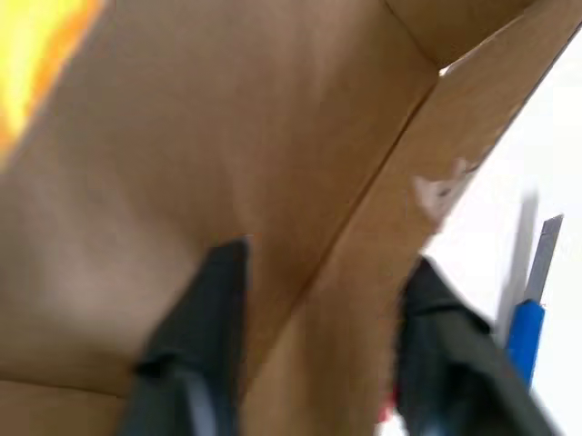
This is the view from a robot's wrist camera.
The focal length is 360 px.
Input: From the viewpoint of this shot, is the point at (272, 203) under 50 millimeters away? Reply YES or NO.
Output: NO
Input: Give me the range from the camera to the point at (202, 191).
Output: around 101 millimeters
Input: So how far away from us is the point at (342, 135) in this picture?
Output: around 123 millimeters
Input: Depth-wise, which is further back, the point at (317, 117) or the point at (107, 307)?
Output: the point at (317, 117)
